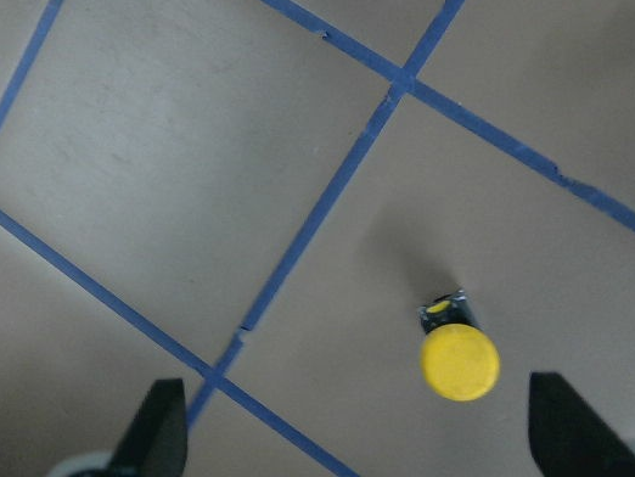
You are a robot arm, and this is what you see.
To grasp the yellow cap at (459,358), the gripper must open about 38 millimetres.
